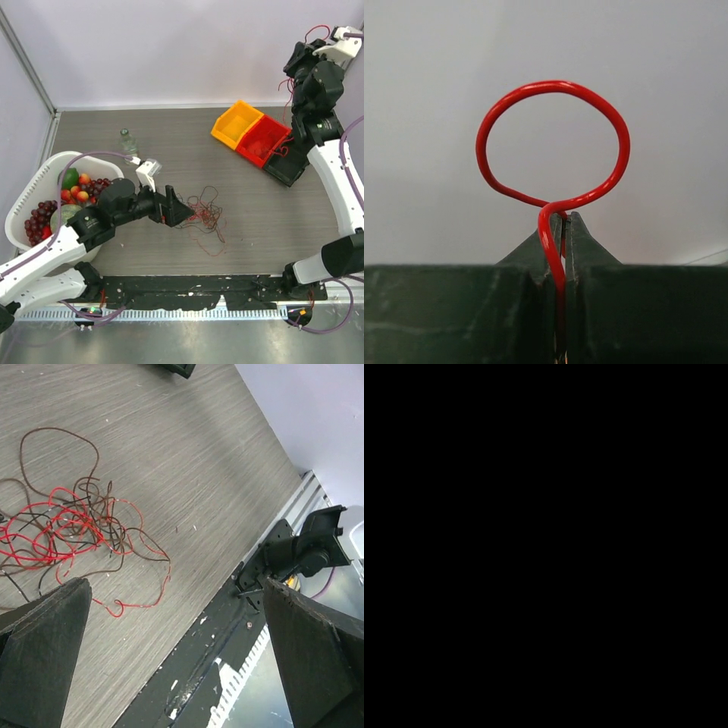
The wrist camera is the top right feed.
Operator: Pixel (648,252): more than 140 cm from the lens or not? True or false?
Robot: false
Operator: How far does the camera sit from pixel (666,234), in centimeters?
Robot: 58.9 cm, roughly.
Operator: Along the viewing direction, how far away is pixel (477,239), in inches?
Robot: Approximately 22.4 in.
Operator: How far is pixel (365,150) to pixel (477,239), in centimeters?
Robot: Around 23.6 cm.
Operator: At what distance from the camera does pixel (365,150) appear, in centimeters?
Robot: Pixel (365,150) sits about 47.0 cm away.
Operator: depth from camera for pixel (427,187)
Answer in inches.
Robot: 19.9 in from the camera.
